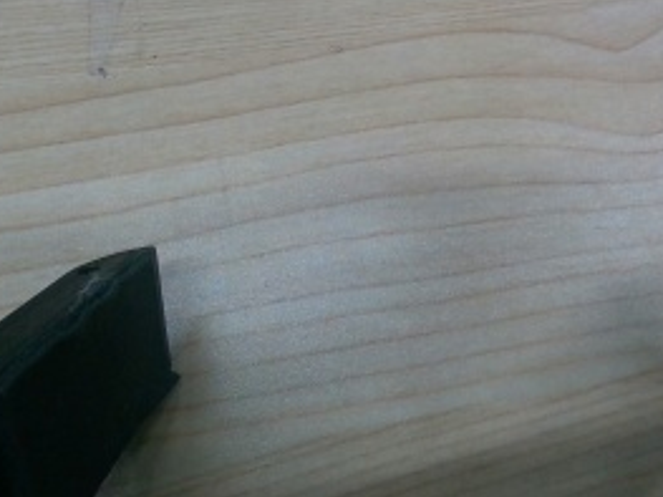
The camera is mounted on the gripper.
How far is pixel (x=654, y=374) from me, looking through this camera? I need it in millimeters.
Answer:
~91 mm
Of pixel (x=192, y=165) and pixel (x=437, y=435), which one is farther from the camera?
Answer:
pixel (x=192, y=165)
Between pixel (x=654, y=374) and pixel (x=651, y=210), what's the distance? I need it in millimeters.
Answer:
~34 mm
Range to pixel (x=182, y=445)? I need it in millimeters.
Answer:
~92 mm
